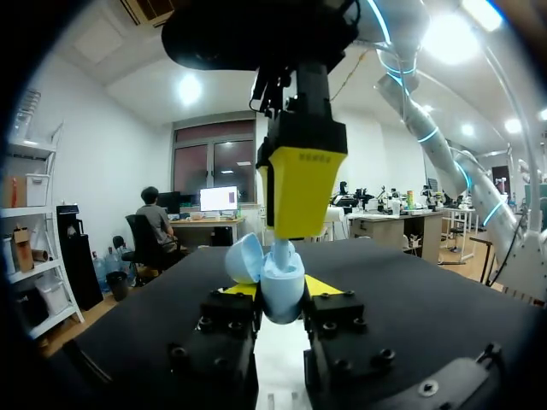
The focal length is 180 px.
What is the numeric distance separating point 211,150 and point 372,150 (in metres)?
2.678

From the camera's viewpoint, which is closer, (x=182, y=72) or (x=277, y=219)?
(x=277, y=219)

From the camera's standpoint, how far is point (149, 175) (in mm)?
2298

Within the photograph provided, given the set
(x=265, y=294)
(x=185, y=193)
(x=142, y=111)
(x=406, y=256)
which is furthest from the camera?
(x=185, y=193)

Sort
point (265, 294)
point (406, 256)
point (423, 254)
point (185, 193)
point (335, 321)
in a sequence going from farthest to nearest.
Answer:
point (185, 193) > point (423, 254) > point (406, 256) > point (265, 294) > point (335, 321)

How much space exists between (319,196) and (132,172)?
2.872 m

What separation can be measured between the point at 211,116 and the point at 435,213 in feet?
11.355

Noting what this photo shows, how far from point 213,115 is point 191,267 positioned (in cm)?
300.0

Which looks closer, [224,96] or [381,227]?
[381,227]

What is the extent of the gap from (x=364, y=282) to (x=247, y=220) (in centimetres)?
245.7

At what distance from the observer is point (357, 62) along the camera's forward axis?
4.459ft

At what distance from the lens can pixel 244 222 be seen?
2.651 m

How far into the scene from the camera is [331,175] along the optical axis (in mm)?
64

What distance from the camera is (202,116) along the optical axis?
2.610 metres

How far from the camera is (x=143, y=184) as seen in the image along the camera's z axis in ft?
7.060

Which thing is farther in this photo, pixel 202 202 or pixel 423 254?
pixel 202 202

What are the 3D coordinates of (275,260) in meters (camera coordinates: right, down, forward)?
(-0.003, 0.029, 0.096)

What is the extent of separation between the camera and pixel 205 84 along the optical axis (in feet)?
5.639

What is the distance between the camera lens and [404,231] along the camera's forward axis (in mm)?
1486

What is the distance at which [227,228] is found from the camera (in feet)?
7.217

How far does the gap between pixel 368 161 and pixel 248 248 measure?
2964mm

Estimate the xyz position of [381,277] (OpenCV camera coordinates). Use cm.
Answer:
(20.7, 14.2, 31.2)

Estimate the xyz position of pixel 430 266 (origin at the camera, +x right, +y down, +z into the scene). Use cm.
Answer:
(35.4, 13.6, 30.3)
